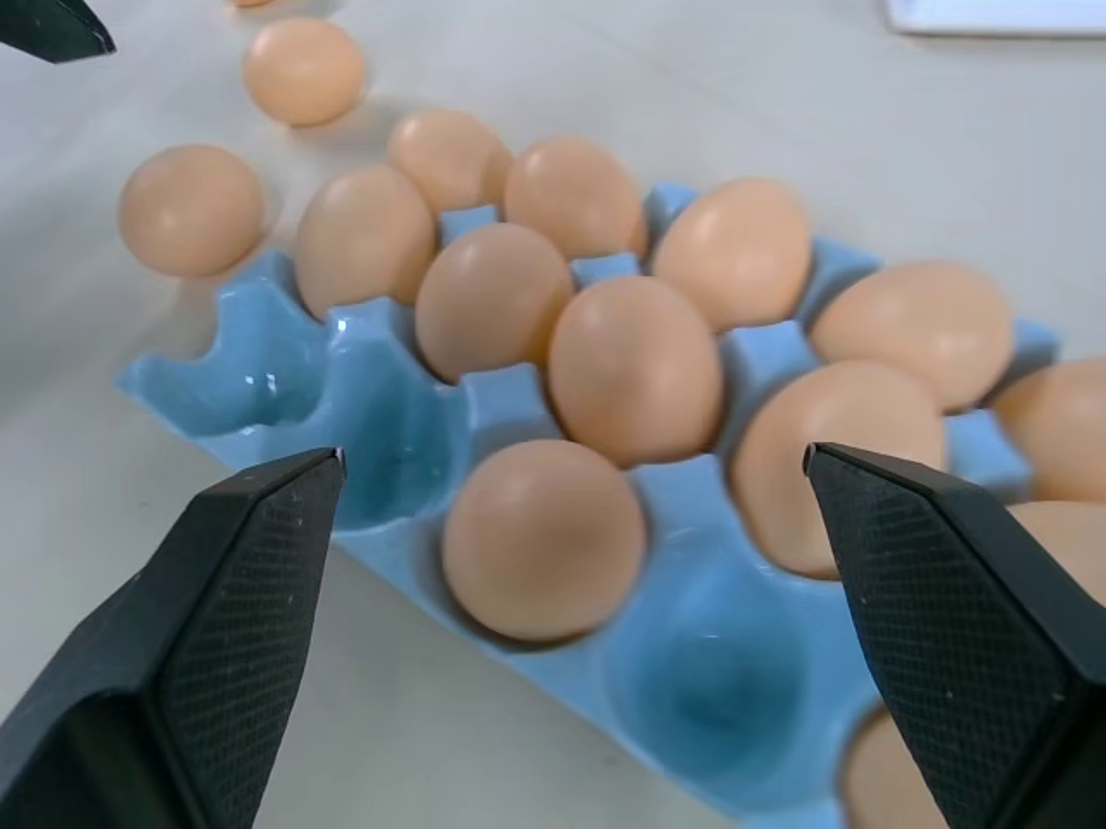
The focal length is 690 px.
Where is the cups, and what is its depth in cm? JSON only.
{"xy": [398, 456], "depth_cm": 17.3}
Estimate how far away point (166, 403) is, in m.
0.17
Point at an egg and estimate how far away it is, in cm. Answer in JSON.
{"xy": [541, 537], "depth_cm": 12.3}
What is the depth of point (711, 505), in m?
0.14
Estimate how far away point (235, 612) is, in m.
0.07
